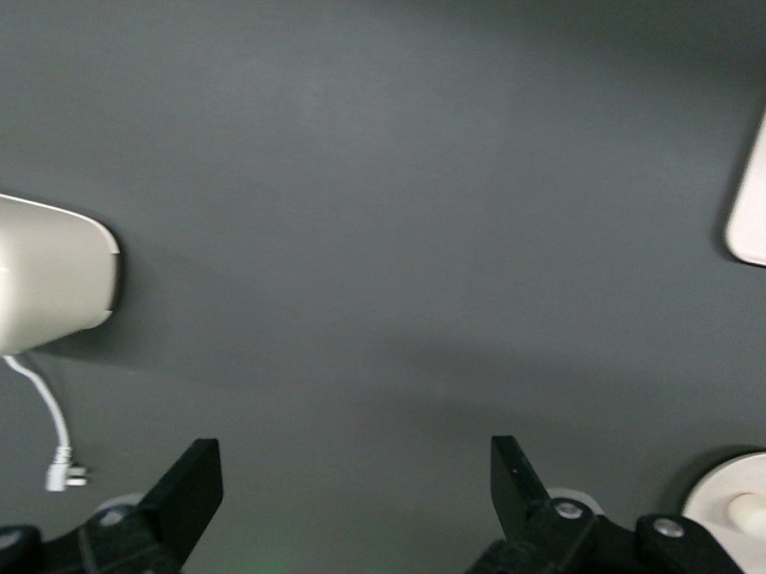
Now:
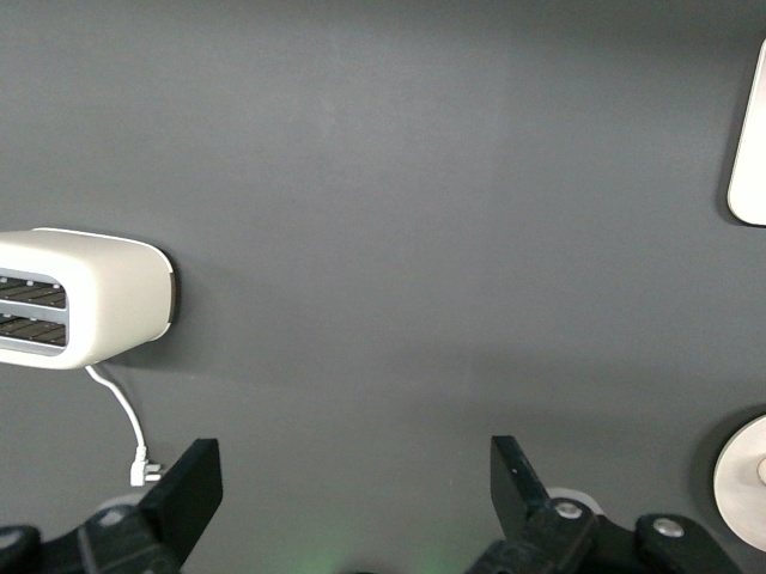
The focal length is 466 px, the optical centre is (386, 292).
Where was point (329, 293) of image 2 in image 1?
[296, 293]
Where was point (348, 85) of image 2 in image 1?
[339, 63]
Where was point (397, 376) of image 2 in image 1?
[363, 389]
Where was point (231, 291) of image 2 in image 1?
[184, 280]
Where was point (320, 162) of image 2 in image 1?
[298, 146]
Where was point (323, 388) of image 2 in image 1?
[280, 396]
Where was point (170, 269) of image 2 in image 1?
[114, 249]
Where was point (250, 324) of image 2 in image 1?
[203, 319]
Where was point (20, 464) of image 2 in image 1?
out of view
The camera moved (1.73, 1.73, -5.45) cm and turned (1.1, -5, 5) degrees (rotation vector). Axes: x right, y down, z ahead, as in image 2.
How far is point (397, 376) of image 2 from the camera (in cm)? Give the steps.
Match in image 1: (363, 389)
Lens distortion: small
Without the rotation = (363, 389) rotated by (-1.1, 5, -5) degrees = (413, 398)
Disparity in y = 398 − 376 = 22 px
Pixels from centre = 398 − 292 = 106 px
Depth = (focal length × move down − pixels from centre × move ahead) / disparity = (466 × 1.73 − 106 × (-5.45)) / 22 = (806.18 − (-577.7)) / 22 = 1383.88 / 22 = 62.9 cm
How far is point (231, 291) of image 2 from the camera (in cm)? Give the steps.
Match in image 1: (184, 280)
Lens distortion: small
Without the rotation = (184, 280) rotated by (-1.1, 5, -5) degrees = (231, 305)
Disparity in y = 305 − 291 = 14 px
Pixels from centre = 305 − 292 = 13 px
Depth = (focal length × move down − pixels from centre × move ahead) / disparity = (466 × 1.73 − 13 × (-5.45)) / 14 = (806.18 − (-70.85)) / 14 = 877.03 / 14 = 62.6 cm
